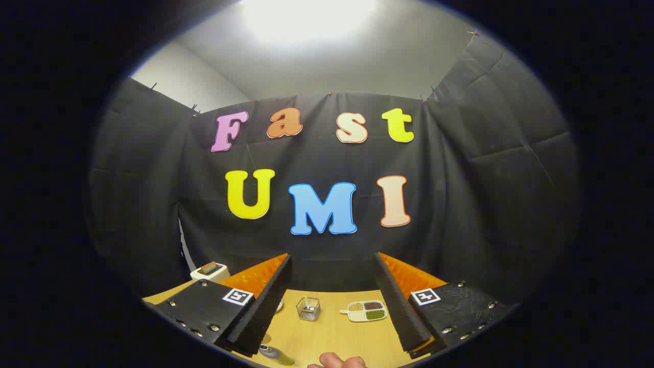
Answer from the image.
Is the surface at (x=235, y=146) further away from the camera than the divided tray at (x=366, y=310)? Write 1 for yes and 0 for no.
1

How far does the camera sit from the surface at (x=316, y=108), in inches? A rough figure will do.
36 in

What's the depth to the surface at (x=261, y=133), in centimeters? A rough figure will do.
91 cm

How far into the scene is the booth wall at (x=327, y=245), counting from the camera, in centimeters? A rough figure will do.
81 cm

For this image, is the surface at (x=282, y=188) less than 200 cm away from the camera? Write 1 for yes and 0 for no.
1

